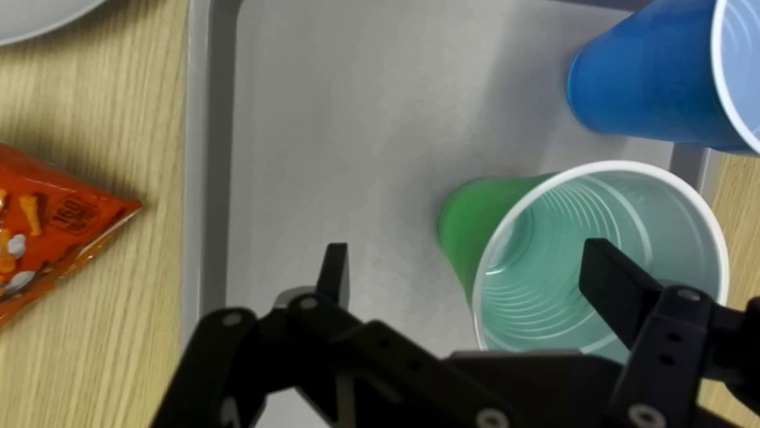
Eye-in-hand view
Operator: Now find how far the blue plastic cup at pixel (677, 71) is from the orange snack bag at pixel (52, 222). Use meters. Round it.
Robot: 0.27 metres.
